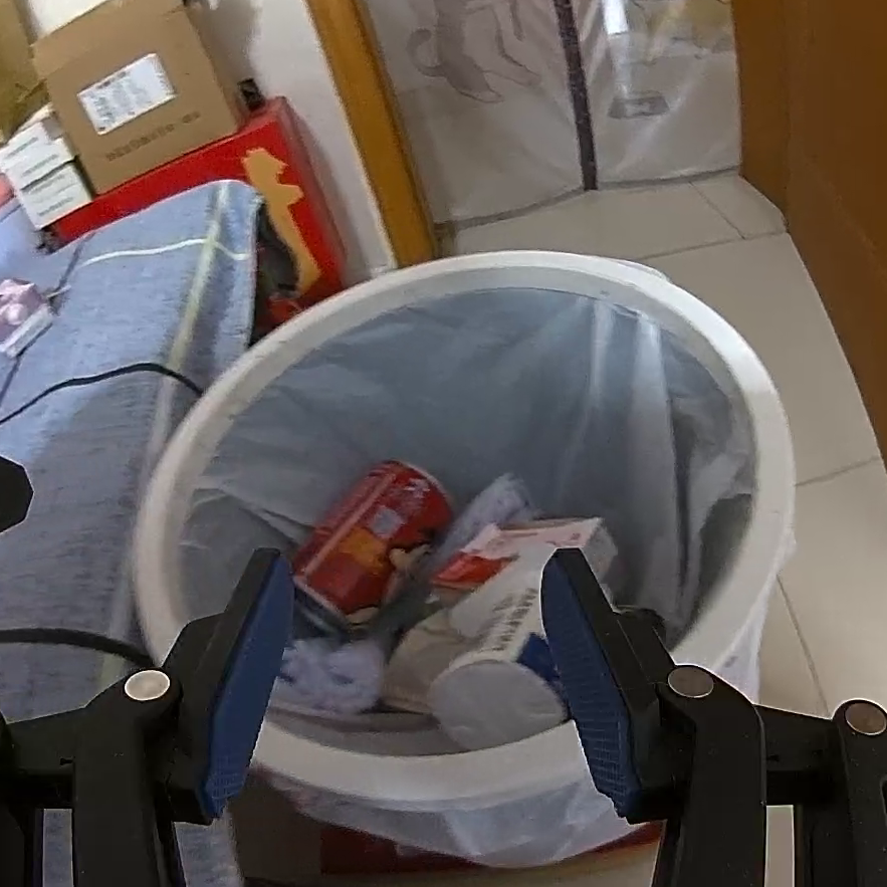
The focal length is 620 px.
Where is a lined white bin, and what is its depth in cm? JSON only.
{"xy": [769, 439], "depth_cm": 17.3}
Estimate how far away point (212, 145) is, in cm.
79.1
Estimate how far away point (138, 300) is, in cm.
37.9
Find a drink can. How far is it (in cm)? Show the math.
Position in the image: (375, 532)
Edge pixels: (333, 509), (401, 566)
Apparent span = sqrt((401 - 333)^2 + (566 - 509)^2) = 89 px
Physical span: about 4.3 cm
Depth = focal length * physical span / apparent span = 620 * 4.3 / 89 = 30.0 cm
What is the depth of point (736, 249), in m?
1.08
